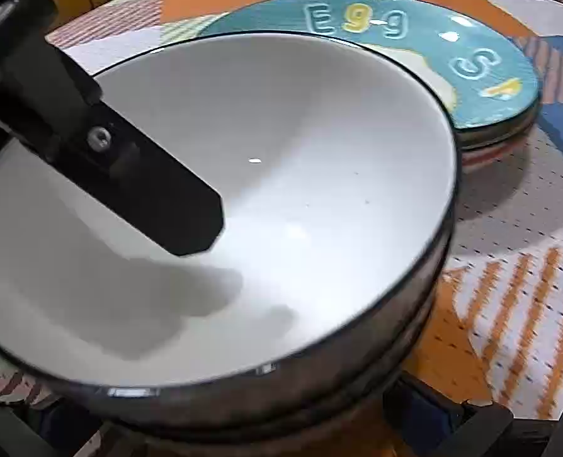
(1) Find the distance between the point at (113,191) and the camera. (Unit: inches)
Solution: 4.2 in
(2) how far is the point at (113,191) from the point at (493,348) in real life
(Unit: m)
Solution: 0.150 m
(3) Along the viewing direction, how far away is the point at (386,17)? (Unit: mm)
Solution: 315 mm
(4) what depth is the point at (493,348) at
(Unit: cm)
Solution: 17.0 cm
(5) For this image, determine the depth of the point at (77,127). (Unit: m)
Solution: 0.095 m
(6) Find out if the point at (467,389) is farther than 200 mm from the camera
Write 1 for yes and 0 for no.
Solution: 0
